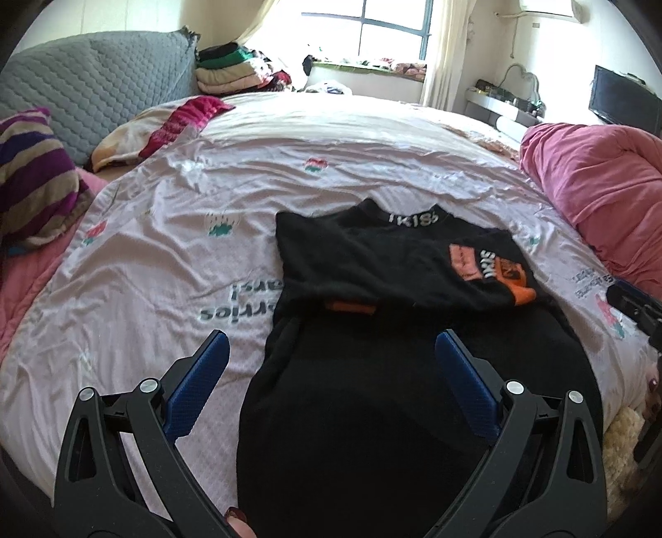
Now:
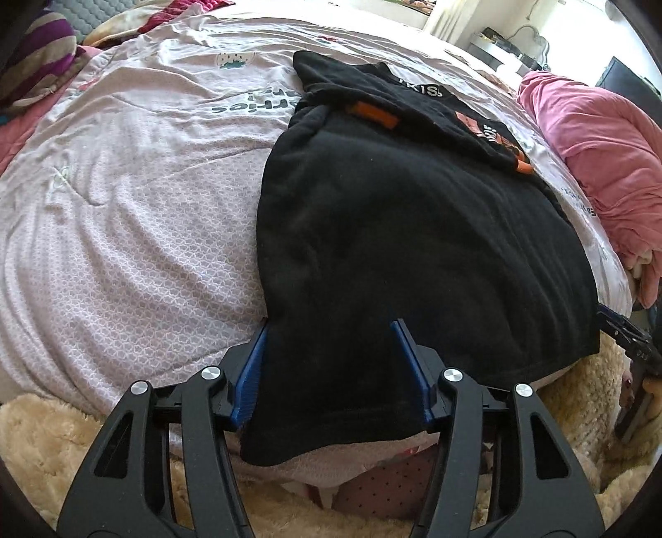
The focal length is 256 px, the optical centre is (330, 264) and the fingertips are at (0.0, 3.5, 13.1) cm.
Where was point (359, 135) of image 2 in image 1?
[329, 354]
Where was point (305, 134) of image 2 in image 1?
[273, 375]
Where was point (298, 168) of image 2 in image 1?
[265, 422]
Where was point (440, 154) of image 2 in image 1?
[420, 339]
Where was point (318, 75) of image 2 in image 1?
[295, 261]
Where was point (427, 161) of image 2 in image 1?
[401, 364]
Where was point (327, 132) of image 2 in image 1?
[297, 359]
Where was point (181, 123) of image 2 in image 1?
[176, 333]
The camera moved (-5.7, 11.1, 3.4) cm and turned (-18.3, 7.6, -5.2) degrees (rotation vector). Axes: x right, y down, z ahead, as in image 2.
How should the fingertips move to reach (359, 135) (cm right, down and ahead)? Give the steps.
Same point in image 1: (329, 354)
Lens distortion: too large to triangulate
Depth ≈ 18.6 cm
Right of the camera ≈ 2.3 cm
Down from the camera ≈ -10.3 cm
From the fingertips = (right, down, depth) − fingertips = (2.3, -10.3, 18.6) − (0.0, 3.5, 13.1) = (2.3, -13.8, 5.5) cm
Between the fingers? no
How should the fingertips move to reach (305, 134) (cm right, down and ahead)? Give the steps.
Same point in image 1: (273, 375)
Lens distortion: too large to triangulate
Depth ≈ 15.9 cm
Right of the camera ≈ -1.7 cm
Down from the camera ≈ -8.9 cm
From the fingertips = (right, down, depth) − fingertips = (-1.7, -8.9, 15.9) − (0.0, 3.5, 13.1) = (-1.7, -12.4, 2.8) cm
Between the fingers? no
